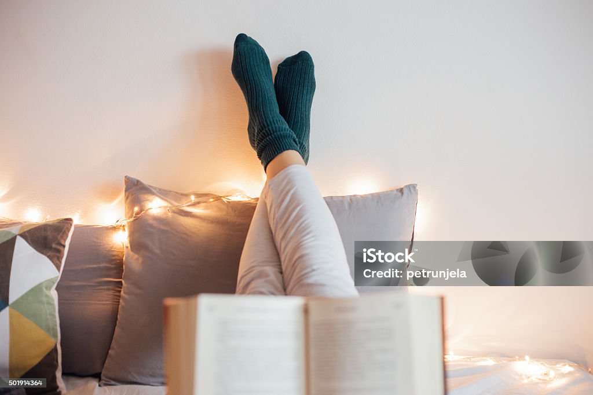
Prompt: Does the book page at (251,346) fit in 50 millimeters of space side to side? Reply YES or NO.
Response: NO

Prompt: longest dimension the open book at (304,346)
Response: A ruler laid along the open book at (304,346) would read about 274 millimeters.

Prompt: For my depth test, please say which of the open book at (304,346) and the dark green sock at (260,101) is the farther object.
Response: Seen from the camera, of the open book at (304,346) and the dark green sock at (260,101) the further one is the dark green sock.

